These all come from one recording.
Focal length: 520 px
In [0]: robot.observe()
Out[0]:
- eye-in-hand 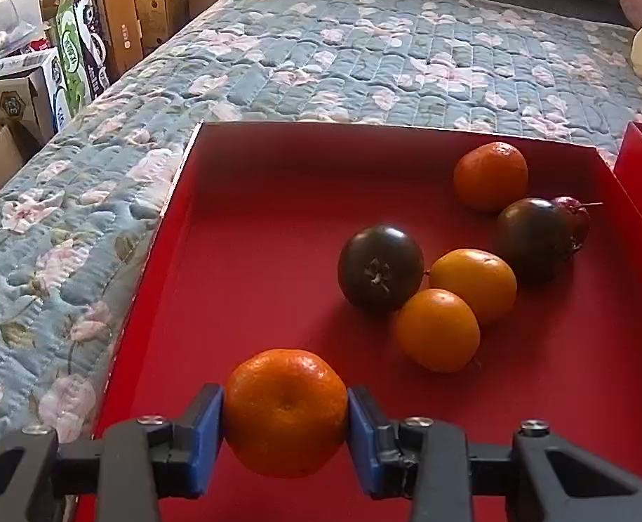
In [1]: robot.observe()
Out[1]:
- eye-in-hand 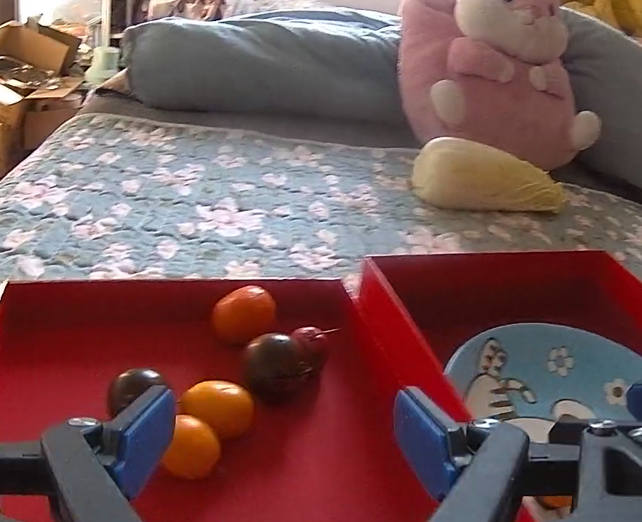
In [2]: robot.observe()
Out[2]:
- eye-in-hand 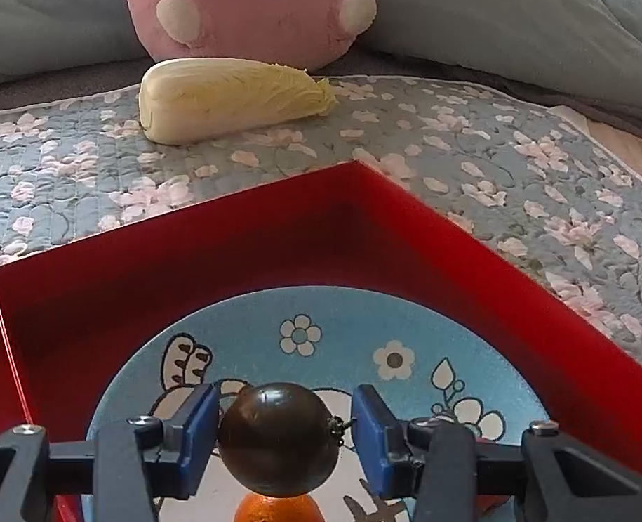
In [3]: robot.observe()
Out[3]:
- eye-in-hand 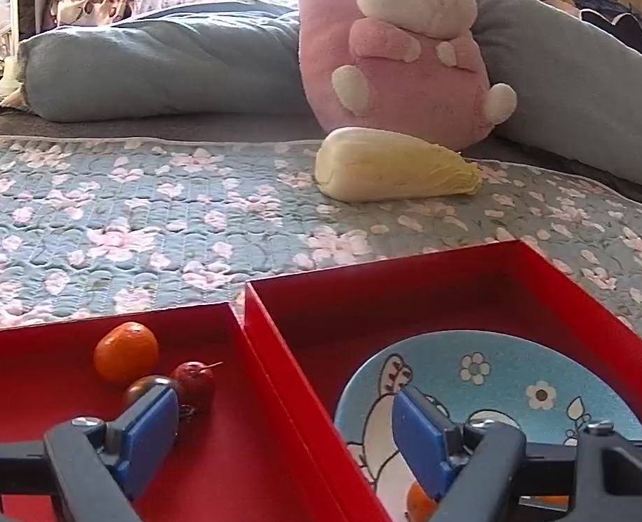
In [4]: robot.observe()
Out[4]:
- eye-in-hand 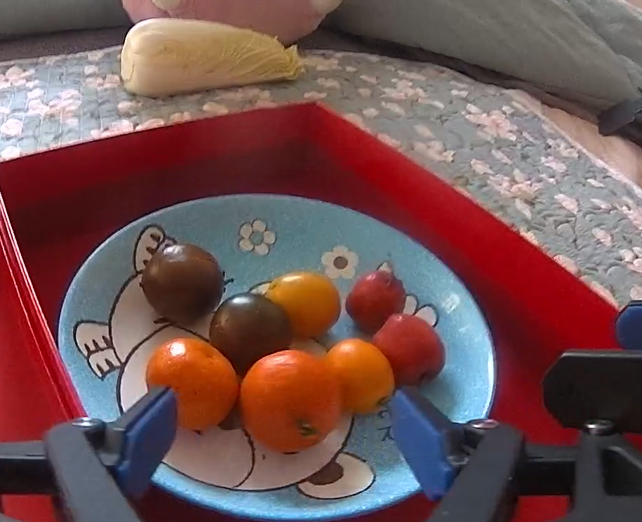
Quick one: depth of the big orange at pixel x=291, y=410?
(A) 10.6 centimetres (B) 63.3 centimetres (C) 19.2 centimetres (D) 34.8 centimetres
C
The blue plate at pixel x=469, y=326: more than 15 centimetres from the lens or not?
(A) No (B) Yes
B
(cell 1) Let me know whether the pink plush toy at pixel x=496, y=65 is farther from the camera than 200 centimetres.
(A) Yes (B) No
B
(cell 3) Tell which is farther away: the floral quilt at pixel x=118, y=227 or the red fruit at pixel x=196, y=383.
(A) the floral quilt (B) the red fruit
A
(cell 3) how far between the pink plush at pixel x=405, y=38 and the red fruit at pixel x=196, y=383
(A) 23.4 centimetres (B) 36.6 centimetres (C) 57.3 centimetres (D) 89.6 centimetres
C
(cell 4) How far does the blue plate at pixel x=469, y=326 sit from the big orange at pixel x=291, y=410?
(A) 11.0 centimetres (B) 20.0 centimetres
A
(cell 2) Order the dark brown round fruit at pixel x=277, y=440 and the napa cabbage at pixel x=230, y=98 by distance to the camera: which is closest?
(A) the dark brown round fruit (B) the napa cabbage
A
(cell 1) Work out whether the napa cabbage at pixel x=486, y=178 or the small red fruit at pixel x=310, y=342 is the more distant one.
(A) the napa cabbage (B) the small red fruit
A
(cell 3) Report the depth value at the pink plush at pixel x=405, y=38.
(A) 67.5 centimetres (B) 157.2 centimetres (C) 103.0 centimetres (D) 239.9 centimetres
A
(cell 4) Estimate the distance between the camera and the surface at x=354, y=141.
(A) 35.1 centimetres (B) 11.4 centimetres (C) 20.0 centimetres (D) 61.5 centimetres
A
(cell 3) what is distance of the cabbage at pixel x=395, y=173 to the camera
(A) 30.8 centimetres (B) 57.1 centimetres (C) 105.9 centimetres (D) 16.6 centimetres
B
